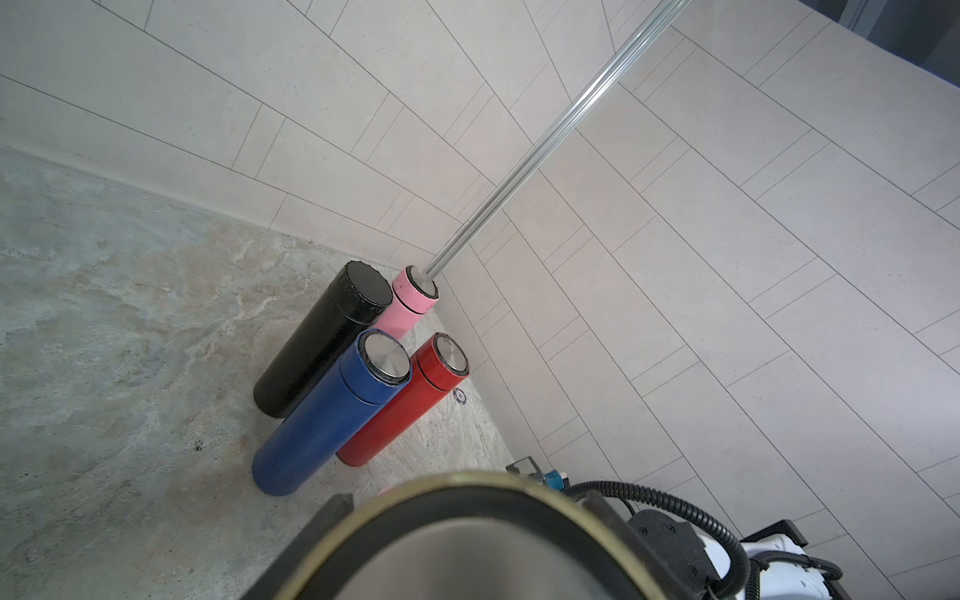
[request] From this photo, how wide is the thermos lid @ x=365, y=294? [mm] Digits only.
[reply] 57
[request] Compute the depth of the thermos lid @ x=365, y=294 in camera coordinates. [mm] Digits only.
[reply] 346
